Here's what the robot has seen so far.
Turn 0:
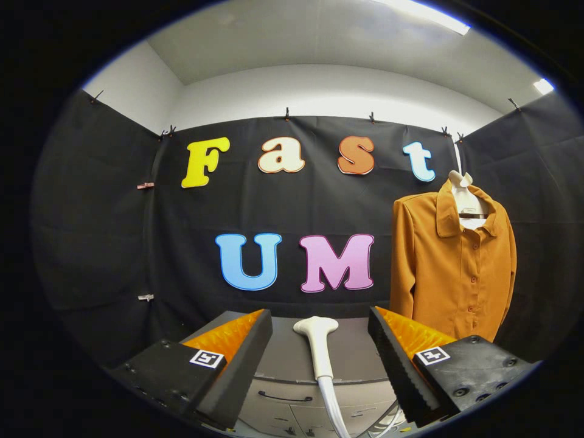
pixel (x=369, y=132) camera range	98.8 centimetres
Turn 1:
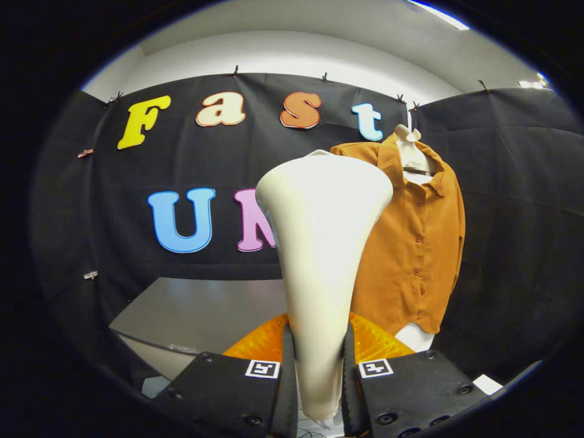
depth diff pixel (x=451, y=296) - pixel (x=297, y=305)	59.8 centimetres
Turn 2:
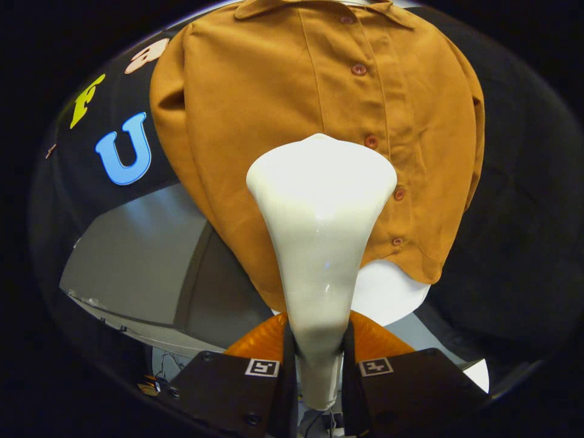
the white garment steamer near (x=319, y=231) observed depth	10.1 centimetres
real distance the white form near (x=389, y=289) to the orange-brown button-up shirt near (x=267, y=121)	35.2 centimetres
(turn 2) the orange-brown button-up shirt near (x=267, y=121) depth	16.8 centimetres
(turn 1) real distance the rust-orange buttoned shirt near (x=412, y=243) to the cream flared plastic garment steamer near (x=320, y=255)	39.9 centimetres
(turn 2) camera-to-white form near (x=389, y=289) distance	31.0 centimetres
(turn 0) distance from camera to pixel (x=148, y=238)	92.2 centimetres
